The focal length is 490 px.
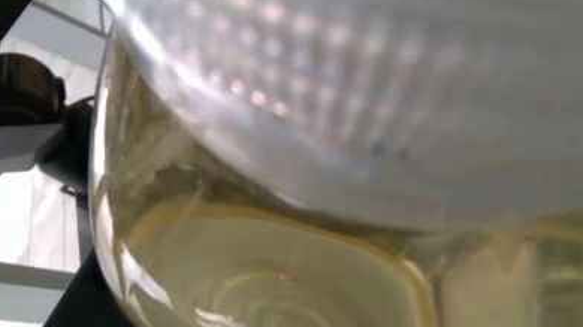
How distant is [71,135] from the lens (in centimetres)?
48.6

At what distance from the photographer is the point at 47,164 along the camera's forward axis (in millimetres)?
478

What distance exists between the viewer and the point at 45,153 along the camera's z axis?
0.468m

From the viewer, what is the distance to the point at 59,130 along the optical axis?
1.551ft

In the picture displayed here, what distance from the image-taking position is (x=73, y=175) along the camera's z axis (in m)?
0.490
